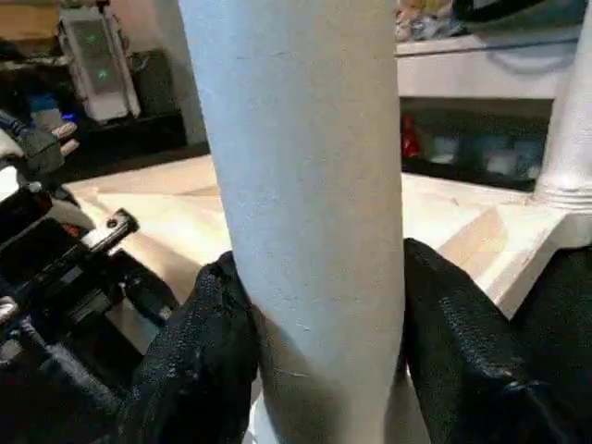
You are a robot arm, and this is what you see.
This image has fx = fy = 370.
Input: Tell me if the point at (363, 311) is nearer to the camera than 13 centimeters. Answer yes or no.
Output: yes
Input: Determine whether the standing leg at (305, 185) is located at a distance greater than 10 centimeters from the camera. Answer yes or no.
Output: no
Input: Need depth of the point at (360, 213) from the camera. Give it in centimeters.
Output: Roughly 7 centimeters.
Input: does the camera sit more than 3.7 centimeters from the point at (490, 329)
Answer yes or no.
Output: yes
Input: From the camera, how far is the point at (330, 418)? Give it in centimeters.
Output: The point at (330, 418) sits about 8 centimeters away.
